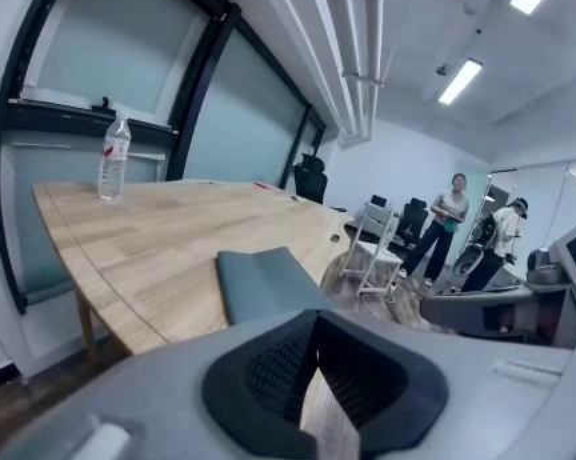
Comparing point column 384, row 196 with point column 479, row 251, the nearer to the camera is point column 479, row 251.
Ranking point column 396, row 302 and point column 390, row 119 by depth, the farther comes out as point column 390, row 119.
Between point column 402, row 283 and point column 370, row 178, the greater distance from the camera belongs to point column 370, row 178.
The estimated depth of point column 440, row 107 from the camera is 3.14 meters.
